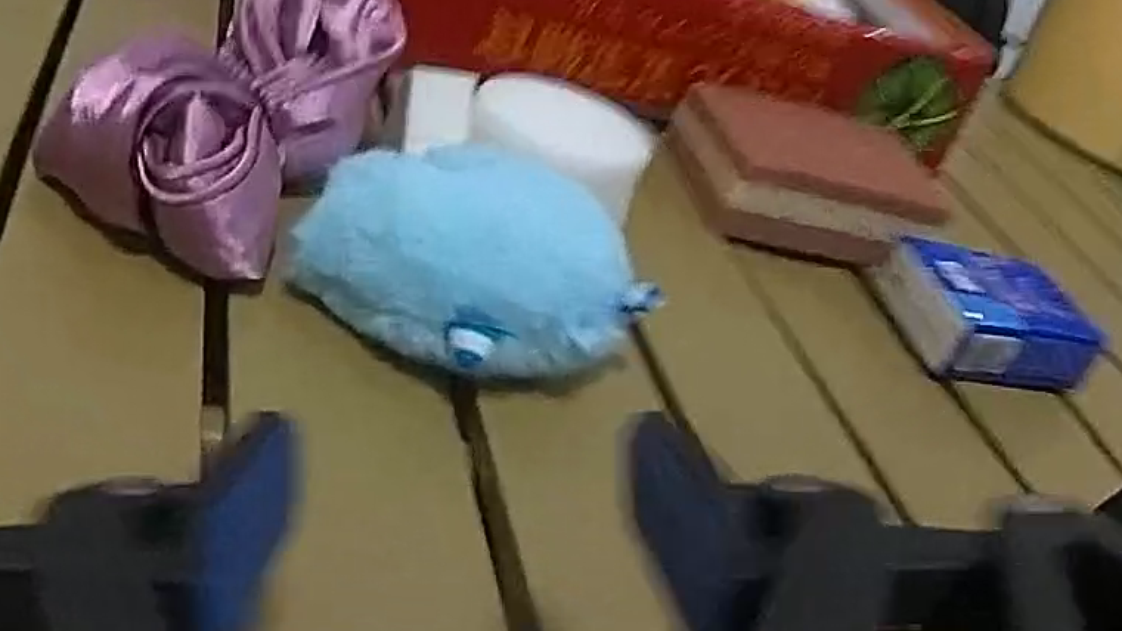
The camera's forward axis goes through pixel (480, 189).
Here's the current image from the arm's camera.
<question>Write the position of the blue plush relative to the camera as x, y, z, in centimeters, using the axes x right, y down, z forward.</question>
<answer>[0.4, 2.3, 26.1]</answer>
